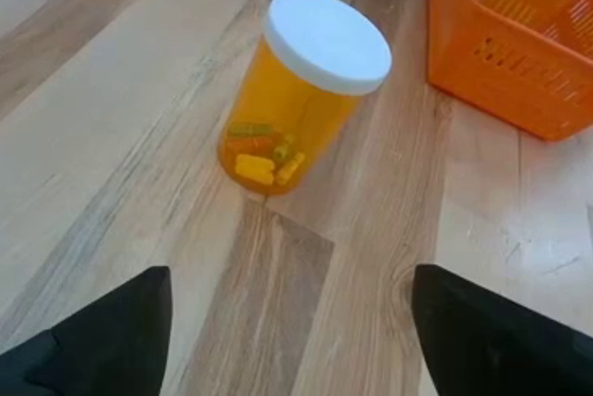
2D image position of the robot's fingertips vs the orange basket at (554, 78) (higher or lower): Lower
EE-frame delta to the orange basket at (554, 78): Right 0.154 metres, up 0.020 metres, forward 0.192 metres
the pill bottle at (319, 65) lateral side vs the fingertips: Right
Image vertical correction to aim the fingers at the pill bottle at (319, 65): Up
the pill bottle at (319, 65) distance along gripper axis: 0.068 metres
